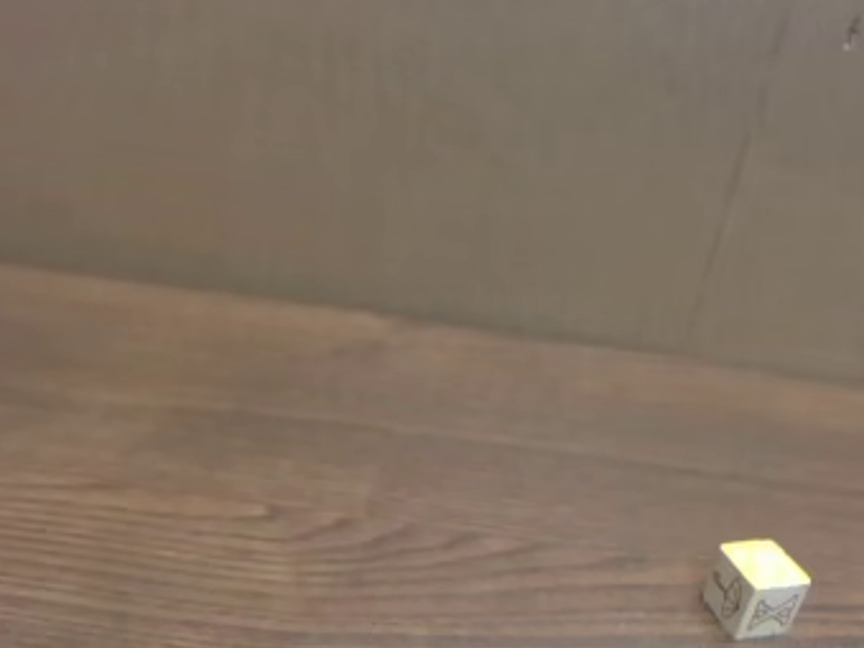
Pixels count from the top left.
**Question:** Would the lone yellow cube at (x=758, y=585) make it through a 2.3 inches-wide passage? Answer yes or no.
**Answer:** yes

**Question:** what depth is the lone yellow cube at (x=758, y=585) at
Report lengths in inches. Leave out the unit.
**Answer:** 13.7

